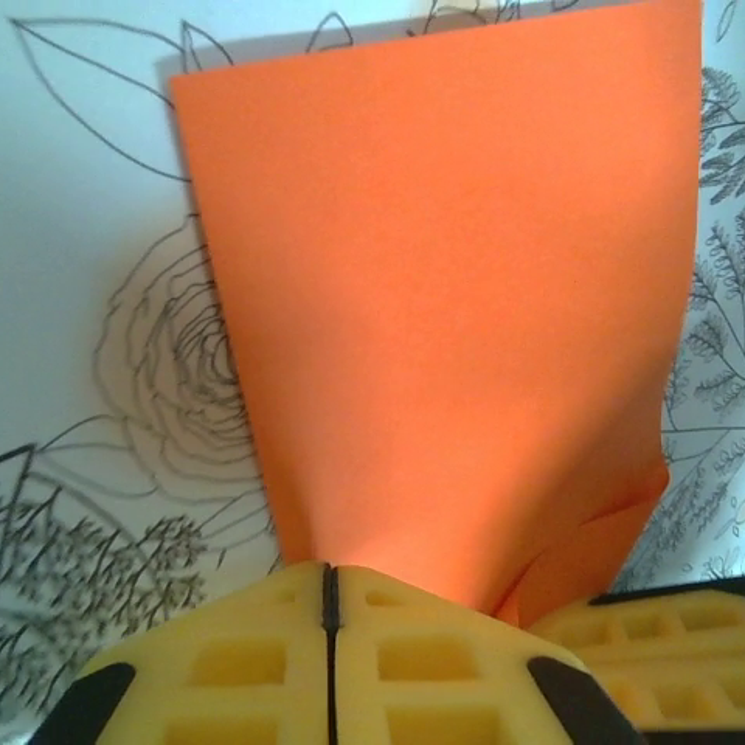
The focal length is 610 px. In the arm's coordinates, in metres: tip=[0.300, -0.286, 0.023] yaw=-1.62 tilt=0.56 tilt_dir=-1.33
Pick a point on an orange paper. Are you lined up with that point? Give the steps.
Orange paper: pixel (449, 218)
Where the gripper would land: (309, 573)
Error right in the image ≈ 0.024 m
Error up in the image ≈ 0.055 m
Image right, in the arm's axes = (cos(yaw), sin(yaw)) = (cos(-1.62), sin(-1.62)) = (-0.049, -0.999)
Image up, in the arm's axes = (-sin(yaw), cos(yaw)) = (0.999, -0.049)
Move = error right × image right + error up × image up = 0.024 × (-0.049, -0.999) + 0.055 × (0.999, -0.049) = (0.054, -0.027) m
Target = tip + move = (0.300, -0.286) + (0.054, -0.027) = (0.354, -0.313) m
Length of the move = √(0.054² + (-0.027)²) = 0.060 m
Lined up (within 0.02 m)? 0.060 ≥ 0.02, so no
